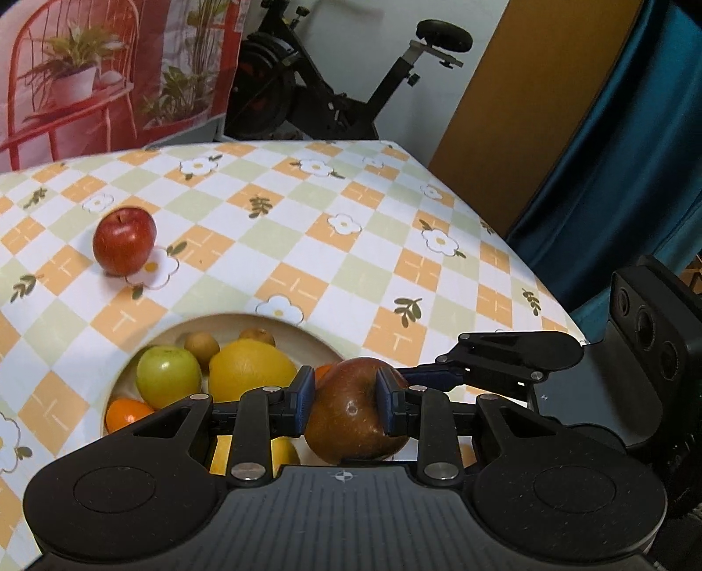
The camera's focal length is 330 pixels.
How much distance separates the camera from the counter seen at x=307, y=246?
0.358 m from the camera.
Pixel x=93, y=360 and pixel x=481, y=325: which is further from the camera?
Pixel x=481, y=325 is the more distant one.
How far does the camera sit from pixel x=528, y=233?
It's about 0.873 m away.
